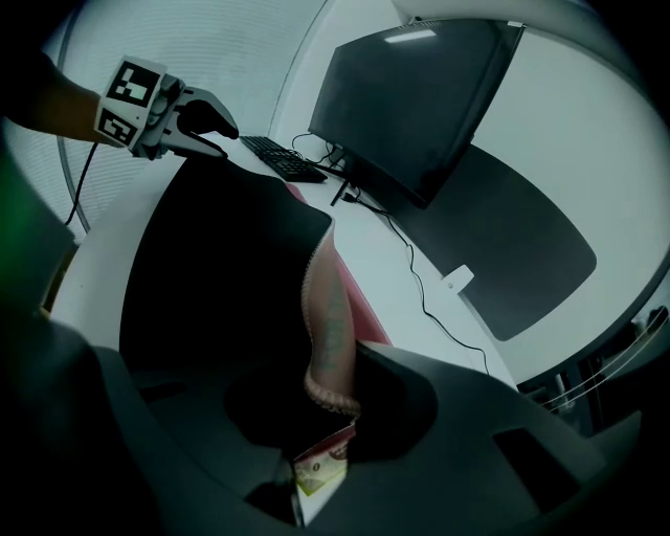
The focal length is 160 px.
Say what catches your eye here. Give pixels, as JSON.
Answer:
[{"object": "thin cable", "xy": [421, 286]}, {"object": "monitor", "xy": [418, 93]}]

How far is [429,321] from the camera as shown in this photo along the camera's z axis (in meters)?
0.204

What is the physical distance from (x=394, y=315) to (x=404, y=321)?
17 mm

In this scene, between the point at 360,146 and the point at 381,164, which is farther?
the point at 360,146

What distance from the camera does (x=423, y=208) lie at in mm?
228

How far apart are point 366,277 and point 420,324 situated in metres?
0.098

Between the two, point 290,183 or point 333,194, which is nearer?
point 290,183

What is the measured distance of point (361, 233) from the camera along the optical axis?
0.298m

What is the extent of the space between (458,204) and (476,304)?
0.666 ft

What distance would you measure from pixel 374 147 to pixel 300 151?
46.3 centimetres

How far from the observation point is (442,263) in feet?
1.028

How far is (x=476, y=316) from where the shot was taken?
0.251 m

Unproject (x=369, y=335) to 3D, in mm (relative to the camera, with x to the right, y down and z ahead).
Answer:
(33, 71, 151)

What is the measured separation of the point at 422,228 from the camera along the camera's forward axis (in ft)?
1.126

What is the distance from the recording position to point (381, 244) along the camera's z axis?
300mm

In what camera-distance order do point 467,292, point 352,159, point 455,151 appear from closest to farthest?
point 455,151, point 467,292, point 352,159

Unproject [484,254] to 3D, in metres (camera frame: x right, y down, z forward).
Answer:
(0.277, -0.020, 0.234)

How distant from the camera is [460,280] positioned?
0.896 ft
